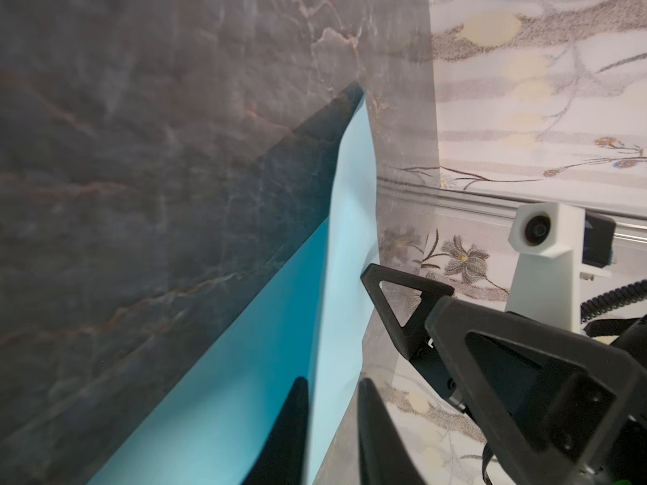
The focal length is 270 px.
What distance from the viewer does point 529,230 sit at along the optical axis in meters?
0.17

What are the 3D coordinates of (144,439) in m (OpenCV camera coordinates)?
(-0.048, 0.050, 0.074)

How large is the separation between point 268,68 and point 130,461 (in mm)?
109

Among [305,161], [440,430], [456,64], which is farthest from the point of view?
[440,430]

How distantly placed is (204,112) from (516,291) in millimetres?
210

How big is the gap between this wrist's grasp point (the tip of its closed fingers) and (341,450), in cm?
22.4

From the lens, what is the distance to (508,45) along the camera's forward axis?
24.2cm

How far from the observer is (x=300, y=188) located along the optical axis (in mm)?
112

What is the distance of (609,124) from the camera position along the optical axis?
0.29 m

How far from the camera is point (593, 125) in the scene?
0.987 ft

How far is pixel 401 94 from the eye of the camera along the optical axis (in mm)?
202

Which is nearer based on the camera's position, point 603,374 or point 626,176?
point 603,374

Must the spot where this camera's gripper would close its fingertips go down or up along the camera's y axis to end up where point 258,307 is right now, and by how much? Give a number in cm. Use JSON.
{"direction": "up", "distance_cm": 2.6}

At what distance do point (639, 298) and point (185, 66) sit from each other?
0.818 feet

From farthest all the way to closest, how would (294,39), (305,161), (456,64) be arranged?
1. (456,64)
2. (305,161)
3. (294,39)

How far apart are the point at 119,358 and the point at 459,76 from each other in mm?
354

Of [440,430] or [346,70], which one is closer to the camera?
[346,70]

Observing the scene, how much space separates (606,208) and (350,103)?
58.3 cm

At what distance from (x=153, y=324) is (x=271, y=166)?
0.06 metres

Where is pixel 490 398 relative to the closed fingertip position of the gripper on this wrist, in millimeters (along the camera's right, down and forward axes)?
(65, 9, 12)

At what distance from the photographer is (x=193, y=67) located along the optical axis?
6.3 cm

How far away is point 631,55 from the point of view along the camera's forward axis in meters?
0.22

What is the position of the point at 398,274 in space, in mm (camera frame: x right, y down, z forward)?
(60, 24, 215)

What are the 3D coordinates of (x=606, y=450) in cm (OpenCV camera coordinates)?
(10.9, 7.5, 10.2)

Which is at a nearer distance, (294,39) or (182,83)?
(182,83)

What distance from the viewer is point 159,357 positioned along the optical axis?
73 mm

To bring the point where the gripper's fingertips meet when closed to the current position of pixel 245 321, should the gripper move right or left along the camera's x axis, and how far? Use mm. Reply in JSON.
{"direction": "left", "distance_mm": 31}
